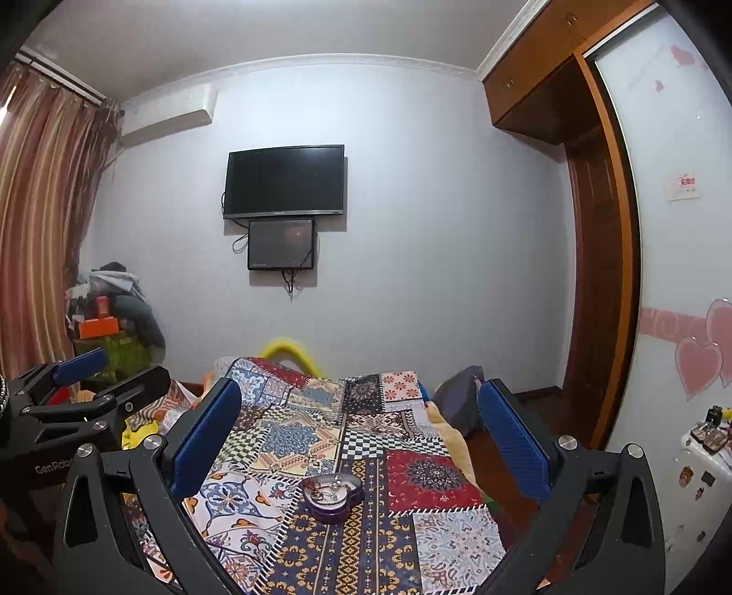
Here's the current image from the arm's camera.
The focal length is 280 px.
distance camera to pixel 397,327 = 1.697 metres
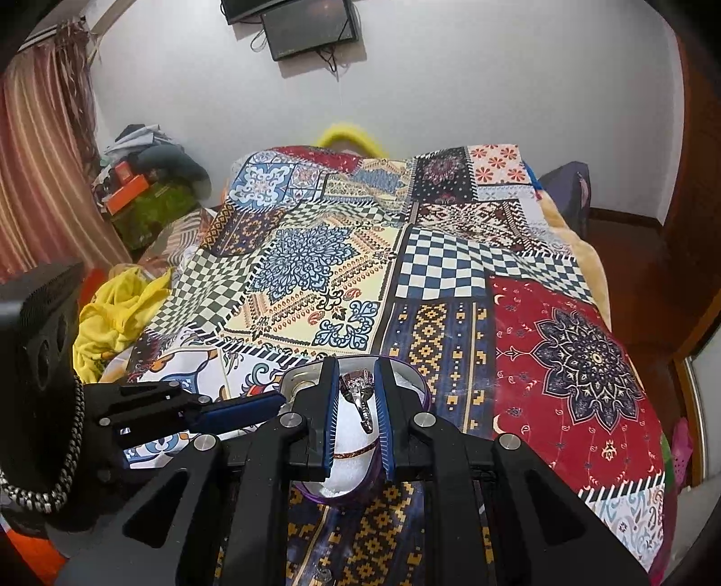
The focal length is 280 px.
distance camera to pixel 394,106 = 1.045 metres
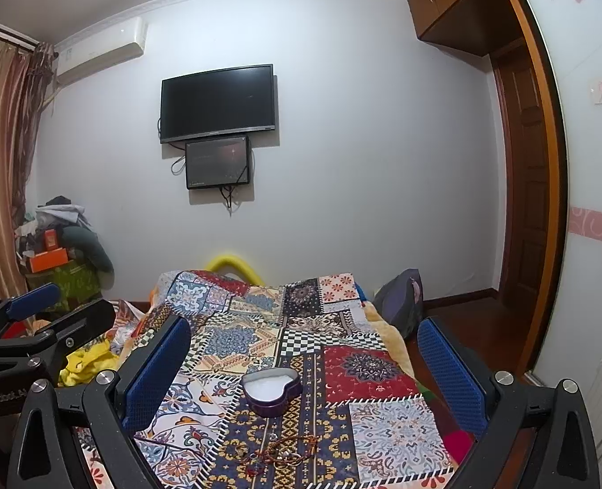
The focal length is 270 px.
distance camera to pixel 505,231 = 1.706 metres
